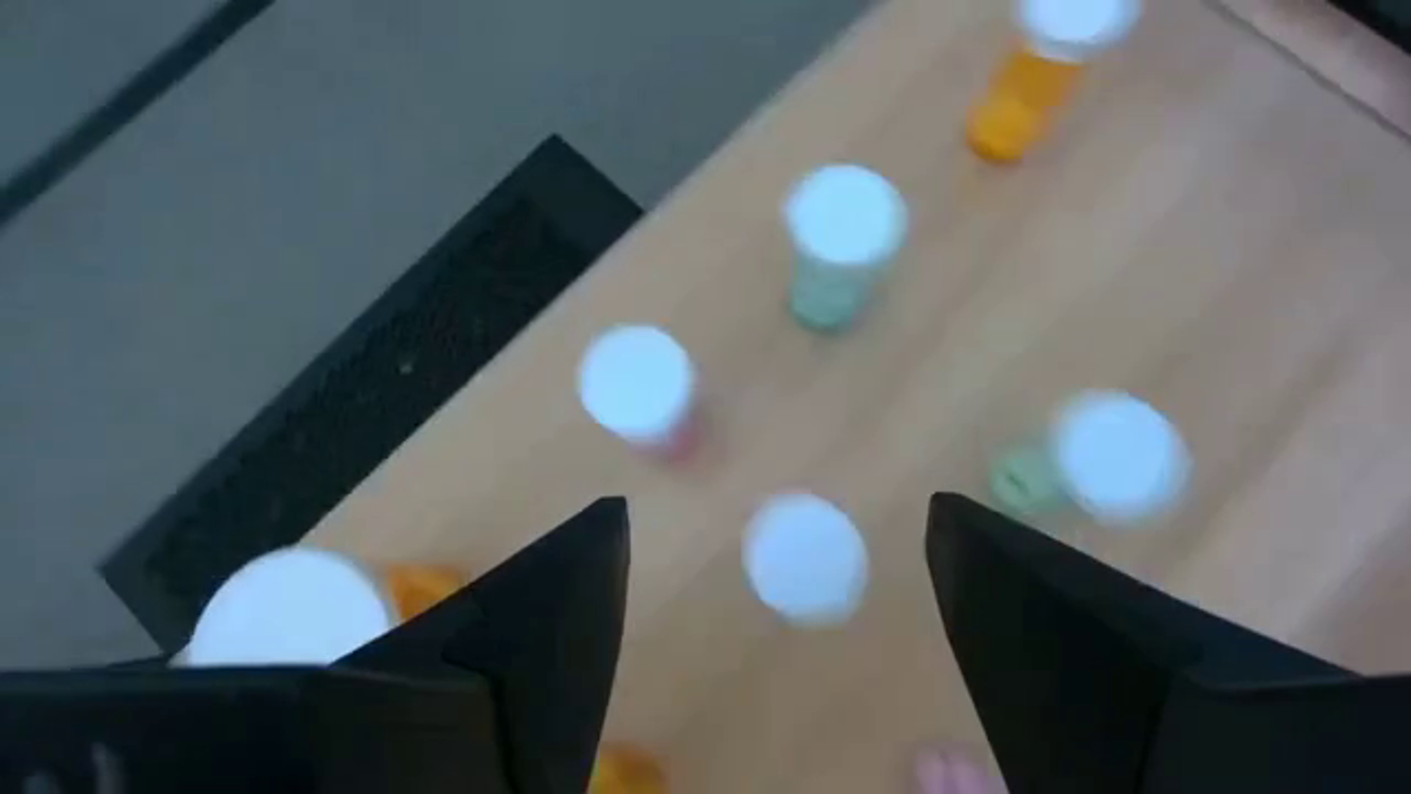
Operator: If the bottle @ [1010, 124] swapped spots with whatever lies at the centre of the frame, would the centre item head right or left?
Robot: right
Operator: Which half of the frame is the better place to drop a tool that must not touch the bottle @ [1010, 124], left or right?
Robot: left
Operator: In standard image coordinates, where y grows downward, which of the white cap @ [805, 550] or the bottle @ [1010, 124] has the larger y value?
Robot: the white cap
